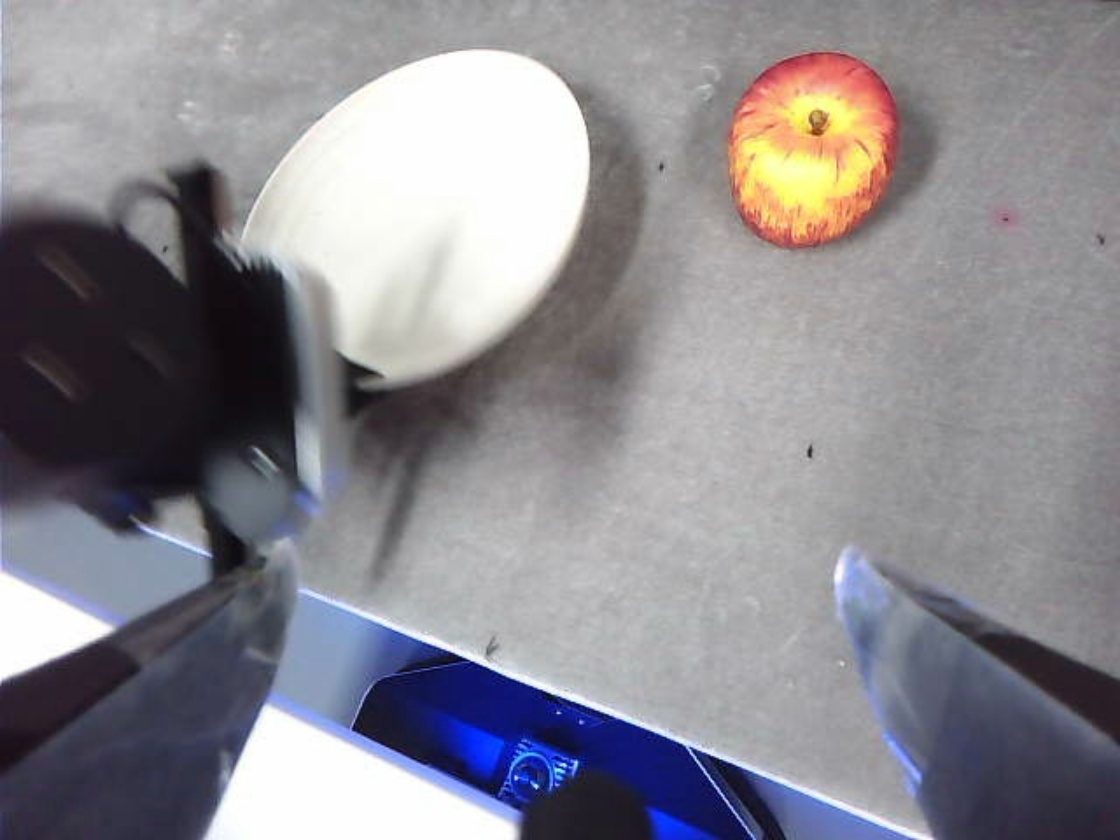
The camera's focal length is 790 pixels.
Edge to edge, how wide is the apple?
=> 65 mm.
The apple or the plate: which one is farther away from the camera?
=> The plate.
